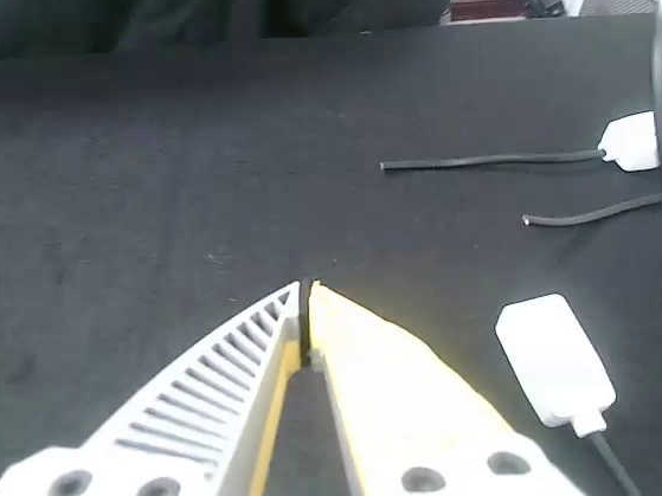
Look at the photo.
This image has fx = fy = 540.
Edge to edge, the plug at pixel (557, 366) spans 3 cm.
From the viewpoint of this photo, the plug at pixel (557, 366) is 22 cm away.
